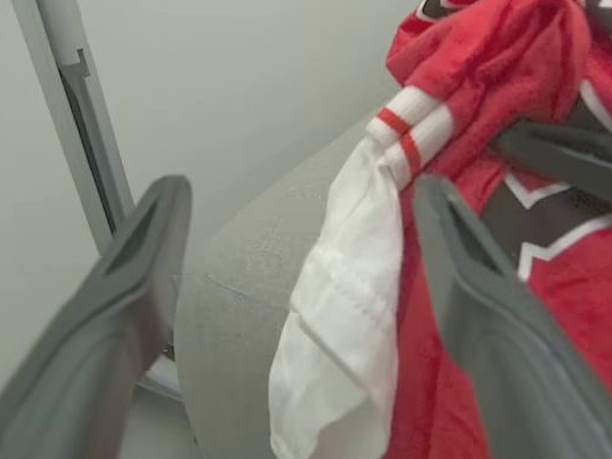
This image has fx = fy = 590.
Give the depth of the spot at pixel [357, 342] relative to the camera.
Around 13.6 centimetres
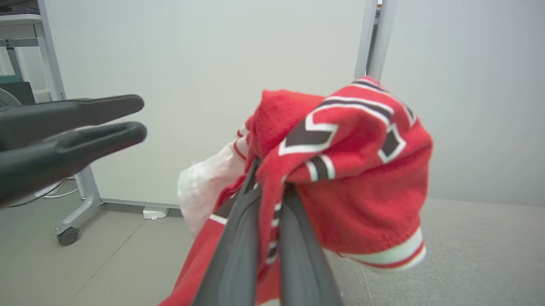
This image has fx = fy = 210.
Give the depth of the spot at pixel [157, 284] relative to the camera.
Around 60.9 centimetres
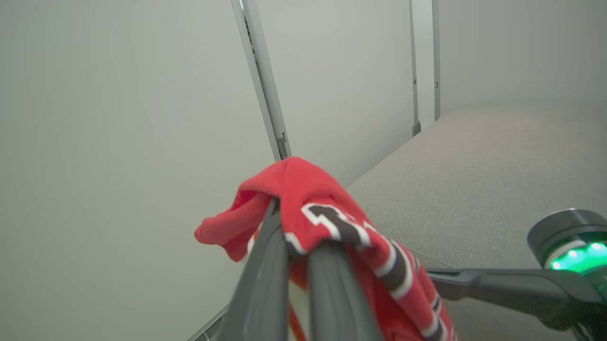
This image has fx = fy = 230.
Give the depth of the spot at pixel [59, 50] relative to the camera.
Around 39.1 centimetres
